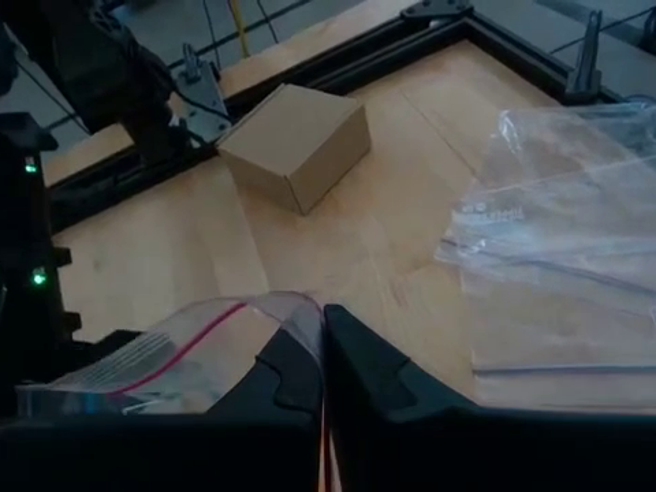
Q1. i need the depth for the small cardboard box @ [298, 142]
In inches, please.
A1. About 15.7 inches.

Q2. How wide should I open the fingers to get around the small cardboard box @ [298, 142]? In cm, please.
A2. Close to 11.8 centimeters.

